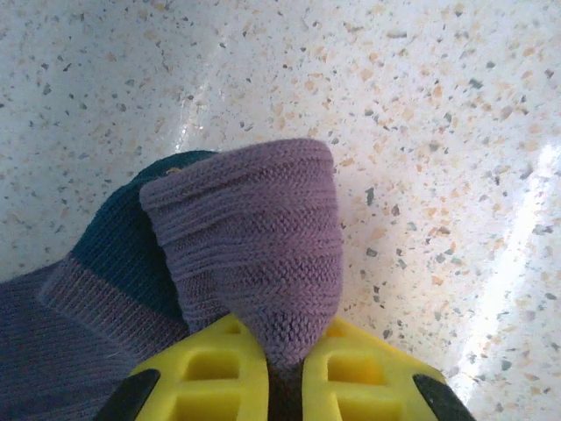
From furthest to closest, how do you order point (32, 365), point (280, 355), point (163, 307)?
point (32, 365) > point (163, 307) > point (280, 355)

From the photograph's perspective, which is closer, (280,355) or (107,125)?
(280,355)

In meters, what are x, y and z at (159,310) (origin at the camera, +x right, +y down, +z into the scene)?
(-0.035, 0.029, 0.097)

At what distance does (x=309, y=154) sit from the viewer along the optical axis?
7.3 centimetres

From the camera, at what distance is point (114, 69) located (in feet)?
0.424

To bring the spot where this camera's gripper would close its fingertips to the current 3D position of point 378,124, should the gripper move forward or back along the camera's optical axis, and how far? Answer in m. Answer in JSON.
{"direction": "forward", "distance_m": 0.018}

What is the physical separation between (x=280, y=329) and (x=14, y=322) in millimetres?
111

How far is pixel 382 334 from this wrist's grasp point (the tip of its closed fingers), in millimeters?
33

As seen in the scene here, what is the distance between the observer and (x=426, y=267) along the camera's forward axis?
105 millimetres

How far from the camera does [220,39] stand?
123mm

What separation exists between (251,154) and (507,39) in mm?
95

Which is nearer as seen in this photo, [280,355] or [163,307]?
[280,355]

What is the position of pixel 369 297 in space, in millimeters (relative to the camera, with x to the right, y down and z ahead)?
(28, 28, 107)

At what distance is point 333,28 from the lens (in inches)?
4.59

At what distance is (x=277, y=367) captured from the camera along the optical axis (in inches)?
2.56

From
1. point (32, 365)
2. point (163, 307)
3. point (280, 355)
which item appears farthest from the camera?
point (32, 365)

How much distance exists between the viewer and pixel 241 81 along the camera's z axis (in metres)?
0.120

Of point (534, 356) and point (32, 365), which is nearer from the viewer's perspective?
point (534, 356)

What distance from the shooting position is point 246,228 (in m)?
0.074

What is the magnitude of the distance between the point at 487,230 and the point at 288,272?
0.070m

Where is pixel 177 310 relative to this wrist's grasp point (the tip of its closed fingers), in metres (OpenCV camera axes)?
(-0.031, -0.005, 0.004)

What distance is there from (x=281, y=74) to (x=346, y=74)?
0.87 inches

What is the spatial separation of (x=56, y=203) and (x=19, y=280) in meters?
0.031

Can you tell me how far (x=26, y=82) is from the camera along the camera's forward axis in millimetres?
135

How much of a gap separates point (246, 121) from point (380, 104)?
0.045 m

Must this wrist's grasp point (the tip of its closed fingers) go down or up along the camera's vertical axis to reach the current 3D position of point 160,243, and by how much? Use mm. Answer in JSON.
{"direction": "up", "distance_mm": 26}

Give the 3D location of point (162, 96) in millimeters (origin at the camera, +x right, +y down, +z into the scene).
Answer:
(-43, -42, 125)
